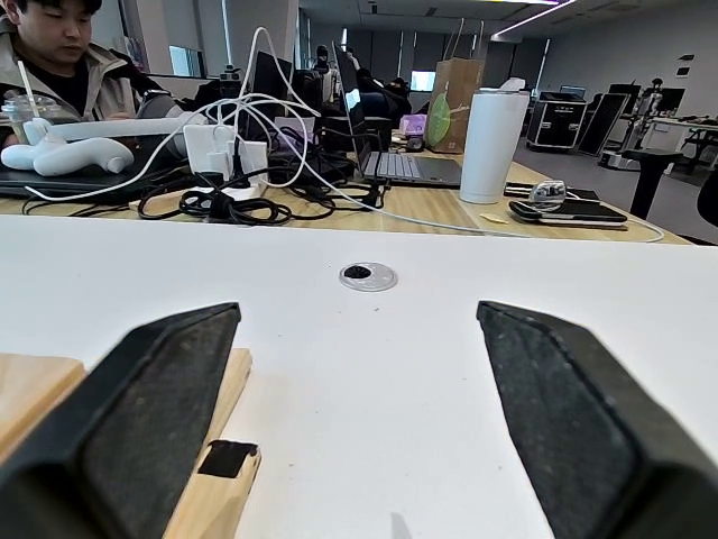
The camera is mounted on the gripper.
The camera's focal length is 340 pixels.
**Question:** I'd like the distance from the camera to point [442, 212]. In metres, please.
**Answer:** 0.554 m

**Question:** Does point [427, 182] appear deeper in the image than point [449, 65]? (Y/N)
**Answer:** N

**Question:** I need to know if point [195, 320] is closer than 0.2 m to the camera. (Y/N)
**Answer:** Y

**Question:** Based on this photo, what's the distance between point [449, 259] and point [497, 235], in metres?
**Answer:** 0.143 m

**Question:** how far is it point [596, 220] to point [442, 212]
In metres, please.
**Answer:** 0.224 m

